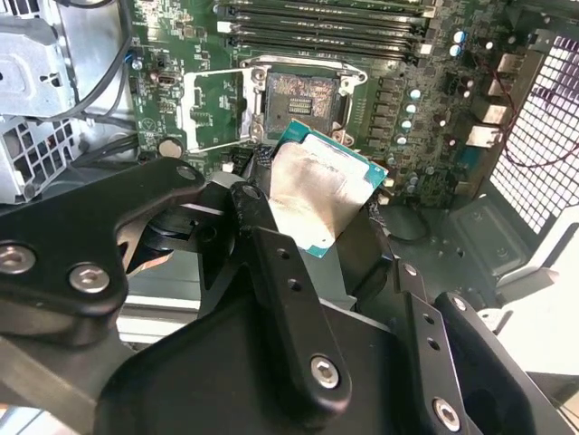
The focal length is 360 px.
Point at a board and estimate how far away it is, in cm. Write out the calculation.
Position in the image: (409, 109)
Edges: (134, 103), (471, 103)
Span in pixels = 471 − 134 = 337 px
Physical span ≈ 28.6 cm
Depth = focal length × physical span / span in pixels = 360 × 28.6 / 337 = 30.6 cm
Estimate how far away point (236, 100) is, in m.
0.303
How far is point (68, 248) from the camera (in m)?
0.063
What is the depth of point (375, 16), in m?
0.263
